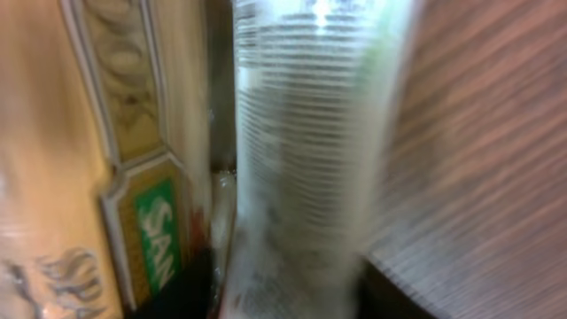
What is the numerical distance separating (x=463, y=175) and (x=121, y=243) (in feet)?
0.446

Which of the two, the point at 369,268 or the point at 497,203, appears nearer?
the point at 369,268

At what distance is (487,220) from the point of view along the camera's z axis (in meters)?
0.132

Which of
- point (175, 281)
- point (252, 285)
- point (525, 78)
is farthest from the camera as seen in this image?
point (525, 78)

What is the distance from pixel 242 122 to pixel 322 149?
36mm

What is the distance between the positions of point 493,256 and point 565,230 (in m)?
0.032

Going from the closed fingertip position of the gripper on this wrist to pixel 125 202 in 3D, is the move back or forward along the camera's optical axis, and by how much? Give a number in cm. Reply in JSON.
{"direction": "back", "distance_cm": 3.2}

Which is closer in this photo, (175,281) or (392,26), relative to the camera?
(175,281)

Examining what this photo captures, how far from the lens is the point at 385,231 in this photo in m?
0.137

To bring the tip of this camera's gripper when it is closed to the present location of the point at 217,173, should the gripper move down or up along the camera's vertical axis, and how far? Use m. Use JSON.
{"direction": "up", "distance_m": 0.028}

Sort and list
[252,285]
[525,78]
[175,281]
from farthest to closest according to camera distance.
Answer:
1. [525,78]
2. [252,285]
3. [175,281]

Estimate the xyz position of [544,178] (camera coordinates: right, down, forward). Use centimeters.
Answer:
(11.8, 0.9, 12.7)

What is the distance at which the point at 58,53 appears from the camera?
2.00 inches

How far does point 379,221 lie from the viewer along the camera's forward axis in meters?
0.137

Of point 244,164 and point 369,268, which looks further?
point 244,164

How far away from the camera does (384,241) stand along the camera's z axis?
13.8 cm

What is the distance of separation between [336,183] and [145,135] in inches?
3.11

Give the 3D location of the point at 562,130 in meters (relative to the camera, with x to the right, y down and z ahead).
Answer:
(0.121, -0.012, 0.123)

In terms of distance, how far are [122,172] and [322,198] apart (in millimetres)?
79

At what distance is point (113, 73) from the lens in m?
0.061

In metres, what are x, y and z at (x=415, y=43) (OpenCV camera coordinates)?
(0.057, -0.048, 0.121)

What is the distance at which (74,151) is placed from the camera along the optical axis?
5.5cm

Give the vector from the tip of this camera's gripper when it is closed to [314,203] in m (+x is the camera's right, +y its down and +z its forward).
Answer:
(0.014, -0.016, 0.026)

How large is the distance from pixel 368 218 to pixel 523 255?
0.244 ft

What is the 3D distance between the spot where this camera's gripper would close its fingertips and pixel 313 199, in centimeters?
3.4

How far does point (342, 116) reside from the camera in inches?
4.67

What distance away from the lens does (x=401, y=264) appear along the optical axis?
140 millimetres
